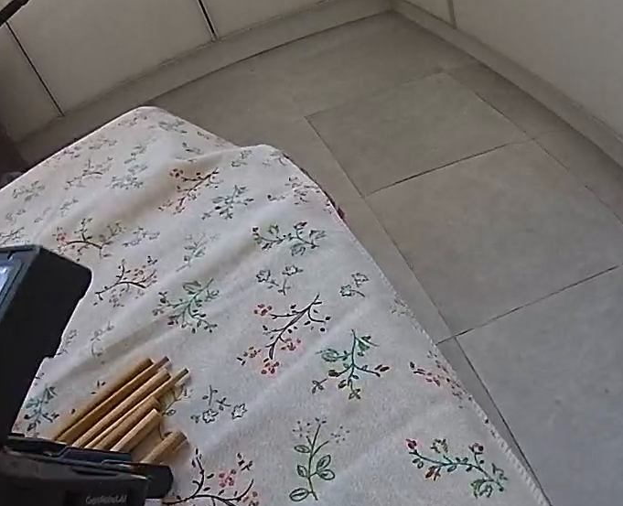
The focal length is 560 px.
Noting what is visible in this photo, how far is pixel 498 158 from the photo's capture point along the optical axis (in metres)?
0.84

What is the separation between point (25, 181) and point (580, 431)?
0.66 meters

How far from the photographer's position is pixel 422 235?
75.4 centimetres

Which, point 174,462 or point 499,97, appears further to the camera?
point 499,97

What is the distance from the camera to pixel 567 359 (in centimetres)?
56.2

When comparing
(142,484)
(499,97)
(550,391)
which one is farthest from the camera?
(499,97)

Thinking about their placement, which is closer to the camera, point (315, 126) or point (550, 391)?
point (550, 391)

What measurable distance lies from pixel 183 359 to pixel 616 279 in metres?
0.53

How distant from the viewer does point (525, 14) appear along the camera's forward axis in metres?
0.78

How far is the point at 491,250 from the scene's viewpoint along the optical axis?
2.312 ft

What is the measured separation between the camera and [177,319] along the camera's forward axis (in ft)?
1.22

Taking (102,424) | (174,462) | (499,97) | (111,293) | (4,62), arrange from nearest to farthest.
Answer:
1. (174,462)
2. (102,424)
3. (111,293)
4. (499,97)
5. (4,62)

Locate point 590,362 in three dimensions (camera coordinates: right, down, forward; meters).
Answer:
(0.302, 0.105, 0.550)

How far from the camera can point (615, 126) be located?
689 mm

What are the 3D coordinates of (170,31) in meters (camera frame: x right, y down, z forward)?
(-0.324, -0.544, 1.249)

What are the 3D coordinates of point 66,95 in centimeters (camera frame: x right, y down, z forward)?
(-58.0, -41.2, 125.1)

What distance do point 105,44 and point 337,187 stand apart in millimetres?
731

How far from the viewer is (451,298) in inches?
26.12

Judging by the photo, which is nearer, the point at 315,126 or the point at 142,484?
the point at 142,484

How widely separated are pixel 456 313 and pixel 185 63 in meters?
0.98

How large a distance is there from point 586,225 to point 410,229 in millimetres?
242

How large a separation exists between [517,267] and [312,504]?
502 mm

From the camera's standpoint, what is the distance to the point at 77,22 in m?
1.15
